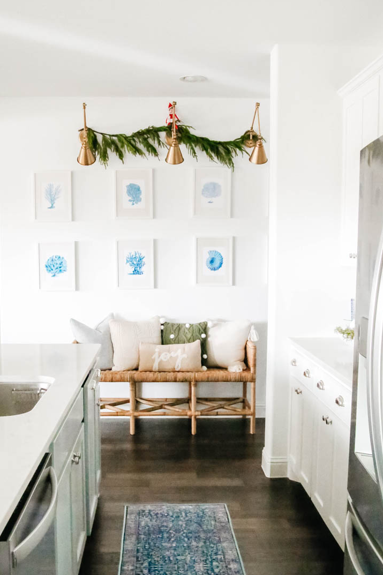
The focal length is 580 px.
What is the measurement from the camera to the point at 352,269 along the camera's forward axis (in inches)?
143

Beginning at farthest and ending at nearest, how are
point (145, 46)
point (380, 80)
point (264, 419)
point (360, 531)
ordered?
point (264, 419) → point (145, 46) → point (380, 80) → point (360, 531)

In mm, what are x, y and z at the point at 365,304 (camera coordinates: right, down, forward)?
(489, 48, 1641)

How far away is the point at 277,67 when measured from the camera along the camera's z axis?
142 inches

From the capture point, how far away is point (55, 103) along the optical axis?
488 cm

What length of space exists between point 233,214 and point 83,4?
235 cm

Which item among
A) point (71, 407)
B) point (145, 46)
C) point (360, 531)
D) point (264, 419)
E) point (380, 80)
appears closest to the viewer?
point (360, 531)

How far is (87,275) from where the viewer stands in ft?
16.2

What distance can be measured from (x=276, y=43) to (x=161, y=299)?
2.24 meters

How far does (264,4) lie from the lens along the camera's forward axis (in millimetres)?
3000

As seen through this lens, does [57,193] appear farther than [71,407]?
Yes

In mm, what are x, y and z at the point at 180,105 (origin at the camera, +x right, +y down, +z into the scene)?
(-91, -1503, 4892)

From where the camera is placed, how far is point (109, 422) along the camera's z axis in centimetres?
490

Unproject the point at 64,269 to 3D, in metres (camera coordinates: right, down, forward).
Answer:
(-1.09, -0.15, 4.90)

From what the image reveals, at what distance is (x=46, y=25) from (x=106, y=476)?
2713mm

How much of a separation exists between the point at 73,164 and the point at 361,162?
139 inches

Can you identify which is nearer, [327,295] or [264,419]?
[327,295]

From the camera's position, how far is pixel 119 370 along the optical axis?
4.62 m

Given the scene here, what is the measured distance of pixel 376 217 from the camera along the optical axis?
5.23ft

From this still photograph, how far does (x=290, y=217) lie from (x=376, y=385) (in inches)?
92.2

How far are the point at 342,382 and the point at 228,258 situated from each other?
253 cm

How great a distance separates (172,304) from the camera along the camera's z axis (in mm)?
4994

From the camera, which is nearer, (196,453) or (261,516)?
(261,516)
